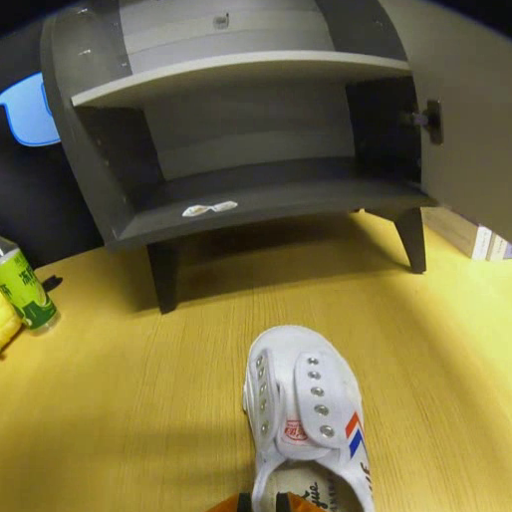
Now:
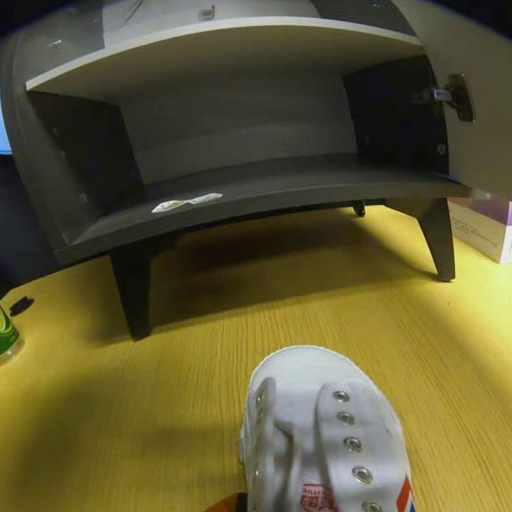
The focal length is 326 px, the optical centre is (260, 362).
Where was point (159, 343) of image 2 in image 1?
[183, 317]
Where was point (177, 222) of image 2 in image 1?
[203, 226]
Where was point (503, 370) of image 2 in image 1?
[454, 349]
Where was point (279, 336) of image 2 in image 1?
[278, 315]
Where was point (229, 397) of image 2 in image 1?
[239, 367]
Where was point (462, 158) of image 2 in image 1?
[432, 177]
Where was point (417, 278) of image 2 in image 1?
[394, 269]
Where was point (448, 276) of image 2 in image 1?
[420, 269]
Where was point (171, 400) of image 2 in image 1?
[194, 361]
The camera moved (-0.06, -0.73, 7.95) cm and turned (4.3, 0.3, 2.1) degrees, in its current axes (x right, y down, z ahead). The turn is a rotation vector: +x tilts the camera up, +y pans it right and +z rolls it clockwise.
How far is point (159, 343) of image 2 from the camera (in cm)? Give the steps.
Same point in image 1: (183, 317)
Lens distortion: too large to triangulate
Estimated depth: about 28.8 cm
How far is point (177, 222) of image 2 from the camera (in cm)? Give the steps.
Same point in image 1: (203, 226)
Lens distortion: too large to triangulate
Estimated depth: about 21.5 cm
